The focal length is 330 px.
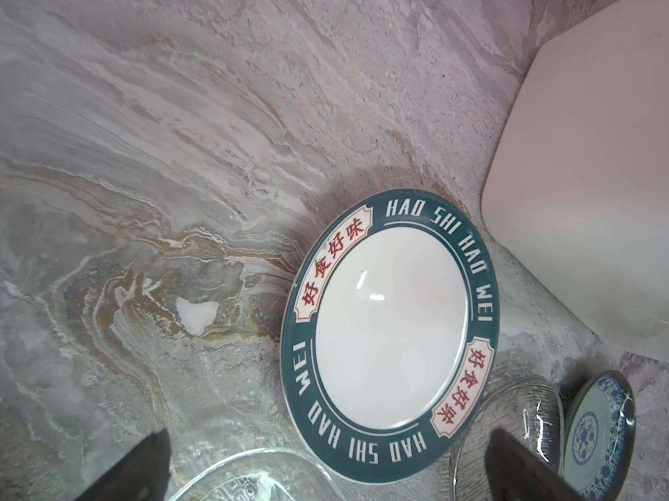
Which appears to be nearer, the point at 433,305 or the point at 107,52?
the point at 107,52

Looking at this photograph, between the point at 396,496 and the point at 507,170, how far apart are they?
245 millimetres

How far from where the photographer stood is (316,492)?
0.211m

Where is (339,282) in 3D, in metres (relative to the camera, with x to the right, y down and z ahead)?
(0.003, 0.019, 0.208)

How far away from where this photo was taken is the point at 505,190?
256mm

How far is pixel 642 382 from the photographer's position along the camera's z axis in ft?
1.439

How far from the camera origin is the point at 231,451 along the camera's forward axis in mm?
184

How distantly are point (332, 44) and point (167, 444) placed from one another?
21.1 centimetres

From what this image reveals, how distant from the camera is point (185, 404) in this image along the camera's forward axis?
0.563 feet

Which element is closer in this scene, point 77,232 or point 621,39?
point 77,232

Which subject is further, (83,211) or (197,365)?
(197,365)

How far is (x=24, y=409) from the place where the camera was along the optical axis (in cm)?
14.0

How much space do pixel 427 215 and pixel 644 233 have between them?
0.116 m

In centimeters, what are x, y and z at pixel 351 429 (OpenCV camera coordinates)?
(1.1, 10.9, 21.3)

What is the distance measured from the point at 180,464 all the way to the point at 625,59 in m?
0.345

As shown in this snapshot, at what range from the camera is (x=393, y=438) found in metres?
0.228

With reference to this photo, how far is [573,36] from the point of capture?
0.272 m

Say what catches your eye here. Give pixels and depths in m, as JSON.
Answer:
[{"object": "teal patterned plate", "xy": [599, 440], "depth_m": 0.381}]
